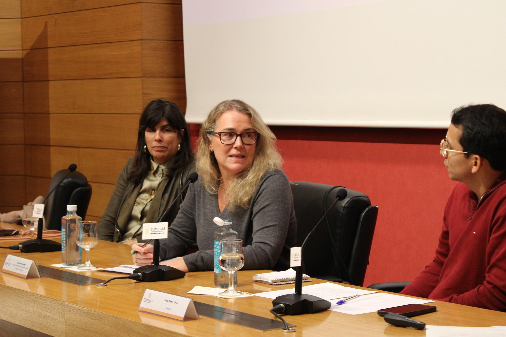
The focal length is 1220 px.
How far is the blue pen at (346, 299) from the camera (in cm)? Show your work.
Edges: (336, 303), (359, 295)
Actual size parallel to the image plane: about 6.3 cm
Apparent size = sqrt((359 - 336)^2 + (303 - 295)^2) = 24 px
Distance = focal length * actual size / apparent size = 1220 * 6.3 / 24 = 320.2 cm
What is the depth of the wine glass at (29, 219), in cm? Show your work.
Edges: (32, 203), (32, 238)
Actual size parallel to the image plane: about 11.1 cm
Apparent size = 238 - 203 = 35 px
Distance = focal length * actual size / apparent size = 1220 * 11.1 / 35 = 386.9 cm
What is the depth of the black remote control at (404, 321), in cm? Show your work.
Edges: (383, 316), (425, 327)
Actual size parallel to the image plane: about 10.4 cm
Apparent size = sqrt((425 - 383)^2 + (327 - 316)^2) = 43 px
Distance = focal length * actual size / apparent size = 1220 * 10.4 / 43 = 295.1 cm
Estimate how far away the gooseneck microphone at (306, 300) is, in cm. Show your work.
Edges: (346, 189), (284, 314)
Actual size parallel to the image plane: about 34.9 cm
Apparent size = sqrt((346 - 284)^2 + (314 - 189)^2) = 140 px
Distance = focal length * actual size / apparent size = 1220 * 34.9 / 140 = 304.1 cm
